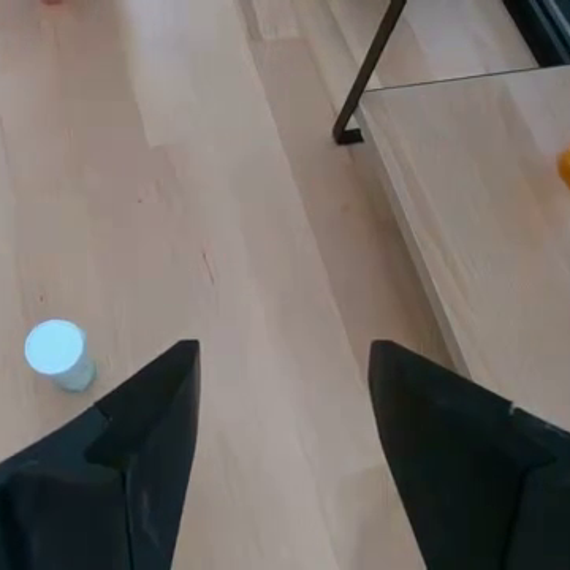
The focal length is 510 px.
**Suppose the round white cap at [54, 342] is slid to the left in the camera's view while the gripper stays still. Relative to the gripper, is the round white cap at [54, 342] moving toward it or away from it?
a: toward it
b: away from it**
b: away from it

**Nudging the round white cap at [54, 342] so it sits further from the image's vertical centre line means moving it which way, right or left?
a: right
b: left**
b: left

